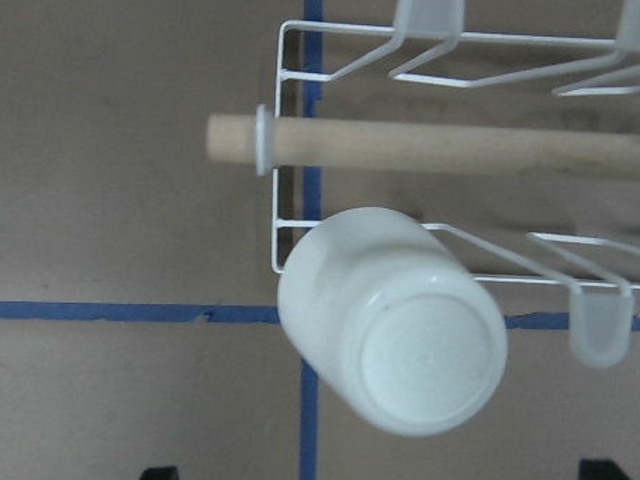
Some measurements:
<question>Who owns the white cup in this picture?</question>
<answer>The photo can't tell us that.</answer>
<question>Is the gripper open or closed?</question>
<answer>The gripper looks open, with its two dark fingertips far apart at the bottom edge.</answer>
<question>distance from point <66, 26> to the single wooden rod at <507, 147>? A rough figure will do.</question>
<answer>260 millimetres</answer>
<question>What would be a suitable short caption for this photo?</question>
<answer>White cup on a wire rack</answer>
